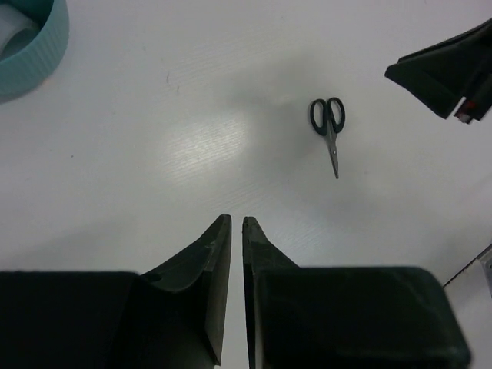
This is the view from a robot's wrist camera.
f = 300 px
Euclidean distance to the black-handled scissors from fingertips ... 13 in
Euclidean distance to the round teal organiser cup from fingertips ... 9 in
